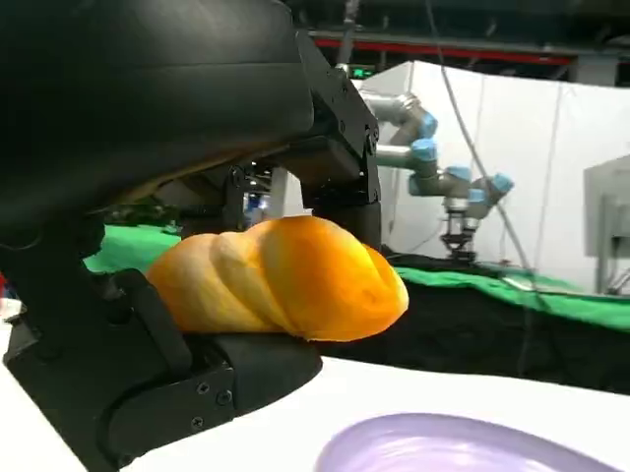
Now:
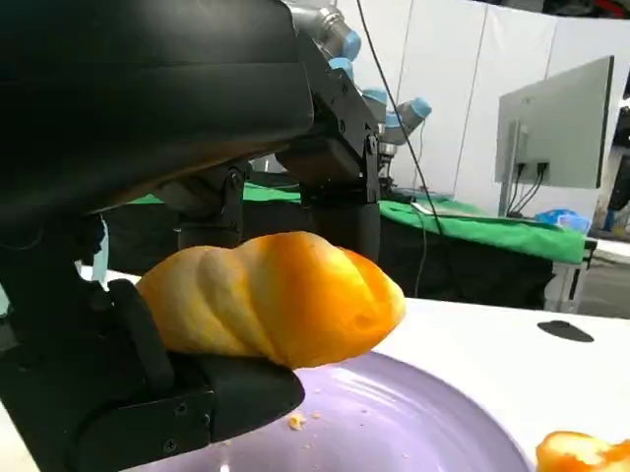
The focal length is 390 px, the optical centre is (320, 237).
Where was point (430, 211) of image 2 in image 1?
[529, 288]
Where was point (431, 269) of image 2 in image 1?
[535, 349]
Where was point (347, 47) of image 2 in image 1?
[424, 128]
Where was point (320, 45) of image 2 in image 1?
[397, 127]
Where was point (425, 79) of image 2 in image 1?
[500, 154]
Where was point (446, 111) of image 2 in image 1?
[523, 185]
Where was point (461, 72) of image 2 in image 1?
[537, 147]
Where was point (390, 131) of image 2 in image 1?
[473, 206]
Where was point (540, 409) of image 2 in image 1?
out of view
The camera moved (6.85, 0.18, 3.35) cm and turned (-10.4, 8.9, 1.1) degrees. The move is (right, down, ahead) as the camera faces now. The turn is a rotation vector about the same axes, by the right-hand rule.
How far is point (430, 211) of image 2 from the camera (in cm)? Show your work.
Same point in image 1: (529, 288)
Lens distortion: small
Without the rotation = (529, 288) rotated by (10.4, -8.9, -1.1) degrees = (456, 213)
Parallax in x = 456 - 430 = 26 px
Pixels from centre = 456 - 320 = 136 px
Depth = (focal length * move right - pixels from centre * move ahead) / parallax = (390 * 6.85 - 136 * 3.35) / 26 = (2671.5 - 455.6) / 26 = 2215.9 / 26 = 85.2 cm
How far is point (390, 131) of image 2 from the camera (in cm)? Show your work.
Same point in image 1: (473, 206)
Lens distortion: small
Without the rotation = (473, 206) rotated by (10.4, -8.9, -1.1) degrees = (409, 134)
Parallax in x = 409 - 390 = 19 px
Pixels from centre = 409 - 320 = 89 px
Depth = (focal length * move right - pixels from centre * move ahead) / parallax = (390 * 6.85 - 89 * 3.35) / 19 = (2671.5 - 298.15) / 19 = 2373.35 / 19 = 124.9 cm
